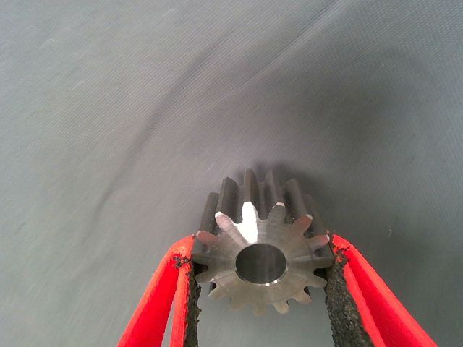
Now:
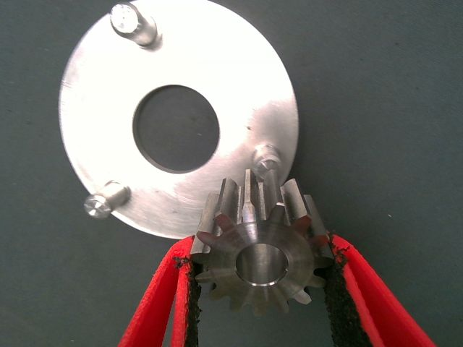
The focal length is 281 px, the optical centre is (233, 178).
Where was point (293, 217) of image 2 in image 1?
on the gripper
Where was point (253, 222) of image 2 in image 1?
moved
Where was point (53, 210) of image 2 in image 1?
out of view
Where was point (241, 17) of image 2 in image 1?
out of view
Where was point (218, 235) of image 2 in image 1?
moved
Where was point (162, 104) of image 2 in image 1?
out of view
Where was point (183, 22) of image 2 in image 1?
out of view
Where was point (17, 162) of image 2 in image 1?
out of view
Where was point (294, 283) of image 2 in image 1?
on the gripper
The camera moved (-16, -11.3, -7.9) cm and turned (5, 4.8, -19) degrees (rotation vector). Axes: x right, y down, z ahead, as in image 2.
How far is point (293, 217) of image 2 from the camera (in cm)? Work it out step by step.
Same point in image 1: it moves with the camera, so can't triangulate
Estimated depth ≈ 7.7 cm
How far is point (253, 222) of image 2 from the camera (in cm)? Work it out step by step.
Same point in image 1: it moved, so can't triangulate
Estimated depth ≈ 7.6 cm
